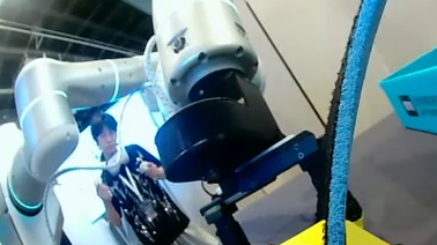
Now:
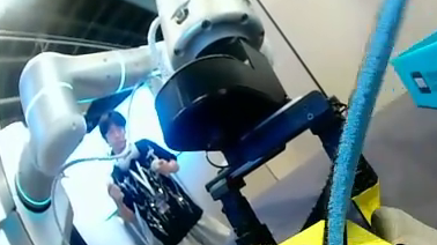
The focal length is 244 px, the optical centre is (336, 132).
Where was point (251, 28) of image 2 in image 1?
[246, 60]
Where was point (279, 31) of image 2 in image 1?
[271, 44]
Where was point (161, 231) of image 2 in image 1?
[147, 237]
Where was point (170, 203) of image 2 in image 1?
[158, 211]
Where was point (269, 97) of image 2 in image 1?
[263, 135]
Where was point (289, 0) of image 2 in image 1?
[283, 13]
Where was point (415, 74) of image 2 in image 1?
[403, 97]
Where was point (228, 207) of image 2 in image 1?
[221, 230]
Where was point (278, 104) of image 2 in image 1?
[270, 141]
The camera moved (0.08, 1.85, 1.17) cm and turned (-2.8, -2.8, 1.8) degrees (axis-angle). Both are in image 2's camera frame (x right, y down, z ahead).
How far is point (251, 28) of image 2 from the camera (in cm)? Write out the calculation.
Match in image 1: (246, 60)
Lens distortion: too large to triangulate
Depth: about 19.1 cm
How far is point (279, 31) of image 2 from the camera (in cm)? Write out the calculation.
Match in image 1: (271, 44)
Lens distortion: too large to triangulate
Depth: about 147.4 cm
